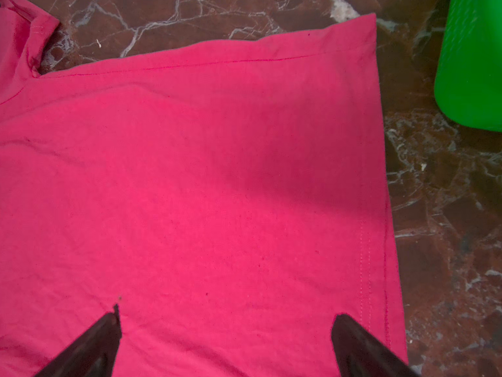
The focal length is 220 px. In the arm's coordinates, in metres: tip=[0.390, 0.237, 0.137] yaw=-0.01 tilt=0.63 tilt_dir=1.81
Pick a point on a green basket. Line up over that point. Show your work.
Green basket: at (480, 71)
Spot straight below the gripper: (244, 270)
Offset right in the image ≈ 0.164 m
Offset up in the image ≈ 0.133 m
Image right, in the arm's axes = (cos(yaw), sin(yaw)) = (cos(-0.01), sin(-0.01)) = (1.000, -0.010)
Image up, in the arm's axes = (-sin(yaw), cos(yaw)) = (0.010, 1.000)
Move = offset right × image right + offset up × image up = 0.164 × (1.000, -0.010) + 0.133 × (0.010, 1.000) = (0.165, 0.131) m
Goal = tip + move = (0.390, 0.237) + (0.165, 0.131) = (0.555, 0.368) m
Length of the move = √(0.165² + 0.131²) = 0.211 m
Lined up already (within 0.02 m)? 0.211 ≥ 0.02, so no
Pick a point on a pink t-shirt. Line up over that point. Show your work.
Pink t-shirt: at (173, 183)
Spot straight below the gripper: (244, 270)
Offset right in the image ≈ -0.073 m
Offset up in the image ≈ 0.084 m
Image right, in the arm's axes = (cos(yaw), sin(yaw)) = (cos(-0.01), sin(-0.01)) = (1.000, -0.010)
Image up, in the arm's axes = (-sin(yaw), cos(yaw)) = (0.010, 1.000)
Move = offset right × image right + offset up × image up = -0.073 × (1.000, -0.010) + 0.084 × (0.010, 1.000) = (-0.072, 0.085) m
Goal = tip + move = (0.390, 0.237) + (-0.072, 0.085) = (0.318, 0.322) m
Length of the move = √((-0.072)² + 0.085²) = 0.111 m
Lined up already (within 0.02 m)? 0.111 ≥ 0.02, so no
